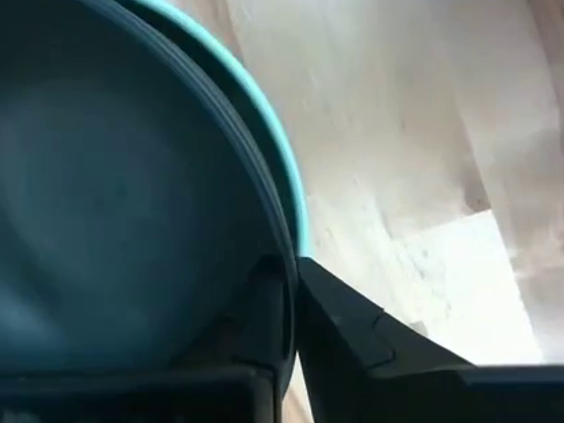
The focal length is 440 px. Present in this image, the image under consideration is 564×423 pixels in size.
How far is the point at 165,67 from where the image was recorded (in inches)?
4.49

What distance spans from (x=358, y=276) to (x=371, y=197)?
39 millimetres

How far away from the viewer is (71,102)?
4.80 inches

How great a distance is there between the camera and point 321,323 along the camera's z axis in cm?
8.2

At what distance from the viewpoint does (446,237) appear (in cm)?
19.9

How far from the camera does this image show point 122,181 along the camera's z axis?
13.2 centimetres

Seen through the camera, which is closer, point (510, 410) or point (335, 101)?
point (510, 410)

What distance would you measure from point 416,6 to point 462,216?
0.291 ft

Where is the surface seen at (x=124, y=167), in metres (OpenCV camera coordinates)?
(-0.048, -0.013, 0.130)

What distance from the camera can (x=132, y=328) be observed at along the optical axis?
0.144m

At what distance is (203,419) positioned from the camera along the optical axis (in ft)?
0.116

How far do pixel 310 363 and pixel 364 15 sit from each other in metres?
0.138

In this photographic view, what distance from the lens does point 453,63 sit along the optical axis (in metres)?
0.175

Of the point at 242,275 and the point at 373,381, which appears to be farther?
the point at 242,275

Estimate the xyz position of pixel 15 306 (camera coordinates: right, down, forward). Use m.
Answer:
(-0.089, 0.032, 0.143)

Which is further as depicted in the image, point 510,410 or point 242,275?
point 242,275

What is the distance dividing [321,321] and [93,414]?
52 millimetres

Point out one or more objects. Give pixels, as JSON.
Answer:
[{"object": "mint green bowl", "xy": [283, 177]}]
